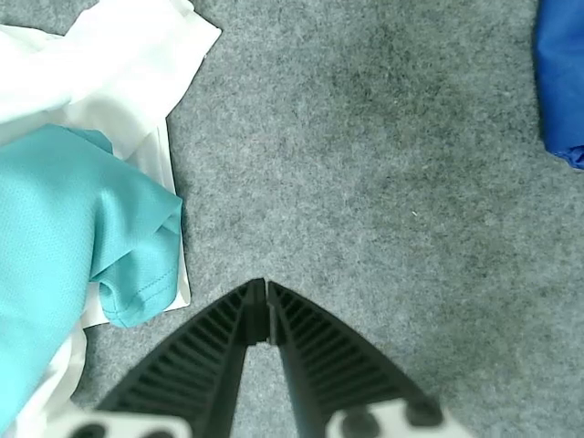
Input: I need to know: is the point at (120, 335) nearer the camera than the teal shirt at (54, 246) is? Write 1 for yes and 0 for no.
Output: 0
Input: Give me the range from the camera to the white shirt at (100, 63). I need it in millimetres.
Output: Depth: 206 millimetres.
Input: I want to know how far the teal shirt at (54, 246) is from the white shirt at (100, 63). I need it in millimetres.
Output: That's roughly 93 millimetres.
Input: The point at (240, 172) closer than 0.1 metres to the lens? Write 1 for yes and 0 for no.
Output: 0
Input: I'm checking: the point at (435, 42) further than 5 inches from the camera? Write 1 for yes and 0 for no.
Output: 1
